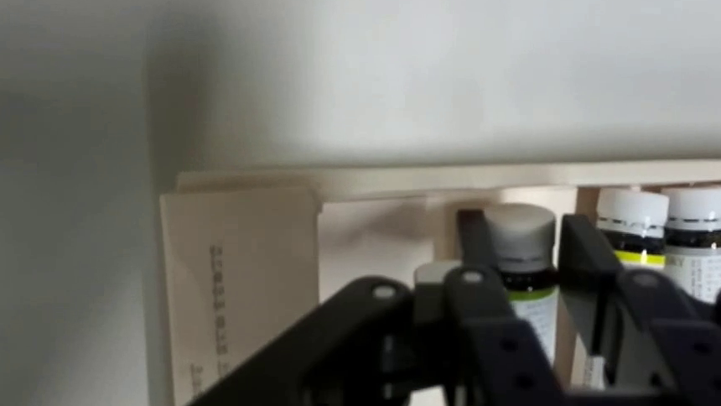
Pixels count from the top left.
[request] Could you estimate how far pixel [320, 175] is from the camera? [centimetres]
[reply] About 18.2cm
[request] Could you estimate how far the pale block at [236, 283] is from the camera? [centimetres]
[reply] About 16.7cm
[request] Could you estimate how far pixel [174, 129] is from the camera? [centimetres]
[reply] About 17.2cm
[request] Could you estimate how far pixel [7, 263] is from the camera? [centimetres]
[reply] About 16.6cm
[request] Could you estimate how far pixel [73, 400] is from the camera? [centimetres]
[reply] About 17.3cm
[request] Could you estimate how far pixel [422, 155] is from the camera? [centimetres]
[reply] About 19.1cm
